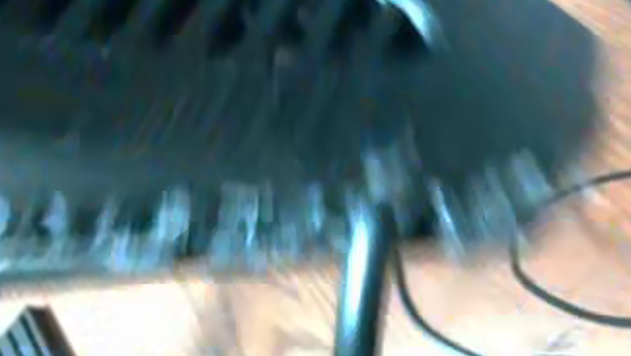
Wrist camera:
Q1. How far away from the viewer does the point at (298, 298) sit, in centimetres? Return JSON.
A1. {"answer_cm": 50.3}

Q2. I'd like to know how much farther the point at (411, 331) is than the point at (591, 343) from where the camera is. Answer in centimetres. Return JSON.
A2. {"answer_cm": 6.2}

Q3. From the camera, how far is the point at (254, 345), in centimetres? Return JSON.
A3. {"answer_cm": 50.7}

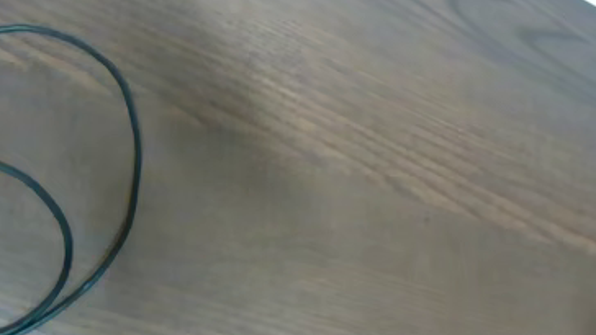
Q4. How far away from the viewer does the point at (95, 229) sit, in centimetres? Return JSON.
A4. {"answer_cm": 37.2}

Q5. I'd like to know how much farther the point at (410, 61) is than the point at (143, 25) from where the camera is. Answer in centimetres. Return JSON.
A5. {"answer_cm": 10.0}

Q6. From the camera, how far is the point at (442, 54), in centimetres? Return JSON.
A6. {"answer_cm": 56.0}

